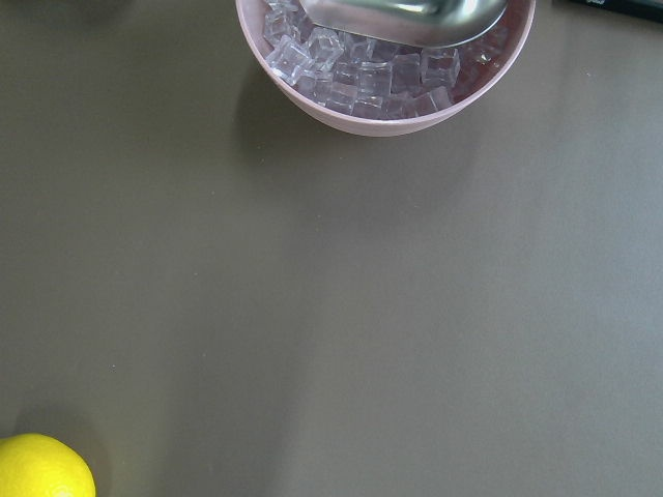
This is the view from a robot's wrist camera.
Tell me the distance between the surface at (196, 320) and the lemon at (41, 470). Don't guess: give unknown if it isn't shown. -> That's roughly 5.5 in.
how far apart the surface at (141, 111) and the surface at (112, 404) -> Around 9.4 in.
